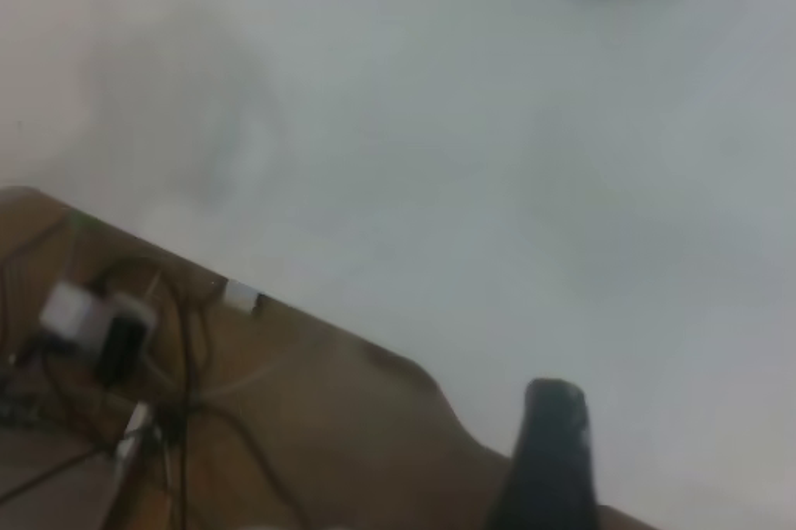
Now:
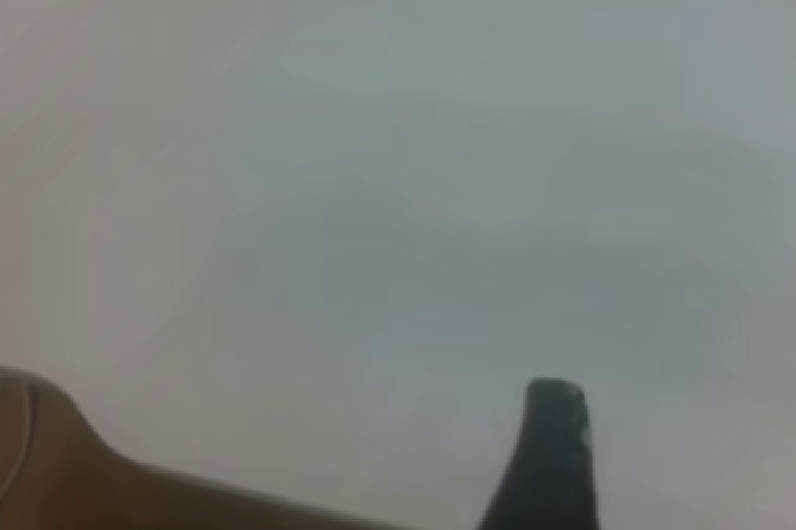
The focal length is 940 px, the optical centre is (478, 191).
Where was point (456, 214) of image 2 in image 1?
[762, 275]
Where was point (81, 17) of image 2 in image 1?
[446, 38]
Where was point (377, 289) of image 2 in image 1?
[683, 334]
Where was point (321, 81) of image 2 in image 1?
[649, 123]
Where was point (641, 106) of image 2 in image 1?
out of view
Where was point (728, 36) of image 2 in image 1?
out of view
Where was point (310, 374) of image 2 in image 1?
[620, 399]
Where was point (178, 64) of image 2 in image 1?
[525, 92]
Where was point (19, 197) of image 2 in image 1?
[396, 202]
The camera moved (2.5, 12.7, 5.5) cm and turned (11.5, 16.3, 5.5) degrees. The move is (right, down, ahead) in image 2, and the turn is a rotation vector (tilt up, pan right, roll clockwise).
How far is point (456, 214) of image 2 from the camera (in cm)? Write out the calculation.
Match in image 1: (762, 275)
Lens distortion: small
Corrected for the turn = (762, 275) rotated by (-11.5, -16.3, -5.5) degrees = (507, 449)
Disparity in y = 449 - 214 = 235 px
Pixels from centre = 449 - 191 = 258 px
Depth = (focal length × move down - pixels from centre × move ahead) / disparity = (940 × 12.7 - 258 × 5.5) / 235 = (11938 - 1419) / 235 = 10519 / 235 = 44.8 cm
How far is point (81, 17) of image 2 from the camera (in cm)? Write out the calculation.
Match in image 1: (446, 38)
Lens distortion: small
Corrected for the turn = (446, 38) rotated by (-11.5, -16.3, -5.5) degrees = (163, 243)
Disparity in y = 243 - 17 = 226 px
Pixels from centre = 243 - 191 = 52 px
Depth = (focal length × move down - pixels from centre × move ahead) / disparity = (940 × 12.7 - 52 × 5.5) / 226 = (11938 - 286) / 226 = 11652 / 226 = 51.6 cm
